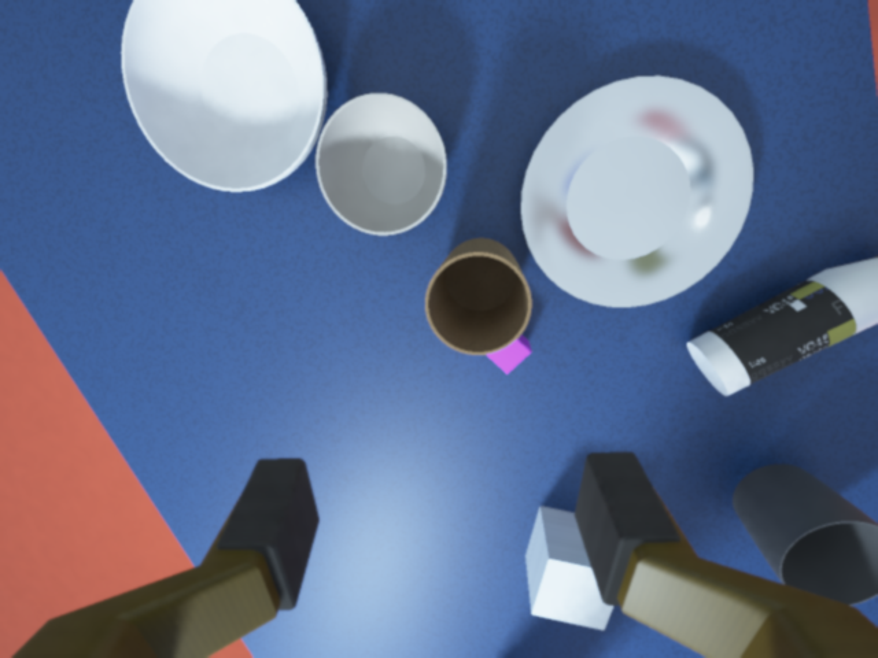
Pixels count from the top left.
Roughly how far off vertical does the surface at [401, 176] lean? 90 degrees
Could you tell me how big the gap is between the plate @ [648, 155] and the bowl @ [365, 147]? 53 millimetres
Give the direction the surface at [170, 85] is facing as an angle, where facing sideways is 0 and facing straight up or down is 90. 53 degrees
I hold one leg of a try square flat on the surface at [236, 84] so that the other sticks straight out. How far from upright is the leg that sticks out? 0 degrees
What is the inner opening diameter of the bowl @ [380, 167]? 80 millimetres
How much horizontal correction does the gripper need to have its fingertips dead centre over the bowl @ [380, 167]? 100 millimetres
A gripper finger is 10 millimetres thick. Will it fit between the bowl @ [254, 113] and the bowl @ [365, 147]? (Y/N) N
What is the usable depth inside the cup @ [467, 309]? 87 millimetres
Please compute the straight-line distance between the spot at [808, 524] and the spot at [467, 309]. 272 millimetres
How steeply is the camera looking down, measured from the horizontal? 71 degrees
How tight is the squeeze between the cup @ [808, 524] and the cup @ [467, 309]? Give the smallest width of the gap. 240 millimetres
